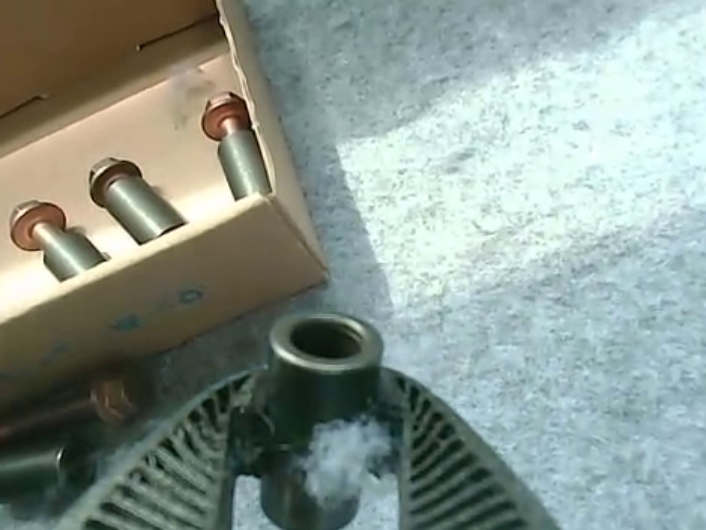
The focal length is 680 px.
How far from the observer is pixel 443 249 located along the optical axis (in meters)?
0.216

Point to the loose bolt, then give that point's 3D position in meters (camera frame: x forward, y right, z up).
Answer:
(44,413), at (0.224, -0.101, -0.049)

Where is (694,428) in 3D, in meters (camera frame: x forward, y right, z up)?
(0.173, 0.087, -0.042)

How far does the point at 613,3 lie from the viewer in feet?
0.780

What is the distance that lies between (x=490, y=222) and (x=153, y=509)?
15.1 centimetres

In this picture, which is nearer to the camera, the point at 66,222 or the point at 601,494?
the point at 601,494

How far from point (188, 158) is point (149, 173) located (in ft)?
0.057

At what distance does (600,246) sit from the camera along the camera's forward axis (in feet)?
0.660

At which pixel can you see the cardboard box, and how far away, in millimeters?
(129,310), 204 millimeters

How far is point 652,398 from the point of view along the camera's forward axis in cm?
17.9

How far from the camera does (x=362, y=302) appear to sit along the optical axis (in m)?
0.217

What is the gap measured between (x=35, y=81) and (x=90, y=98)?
0.024 m

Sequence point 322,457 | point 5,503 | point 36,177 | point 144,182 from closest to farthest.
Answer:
point 322,457 → point 5,503 → point 144,182 → point 36,177

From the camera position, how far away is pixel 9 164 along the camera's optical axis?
295mm

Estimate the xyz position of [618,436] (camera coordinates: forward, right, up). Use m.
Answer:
(0.178, 0.069, -0.045)

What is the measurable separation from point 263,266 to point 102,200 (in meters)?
0.082

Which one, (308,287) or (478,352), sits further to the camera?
(308,287)

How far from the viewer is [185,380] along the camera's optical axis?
0.736 feet

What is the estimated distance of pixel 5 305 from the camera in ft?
0.855
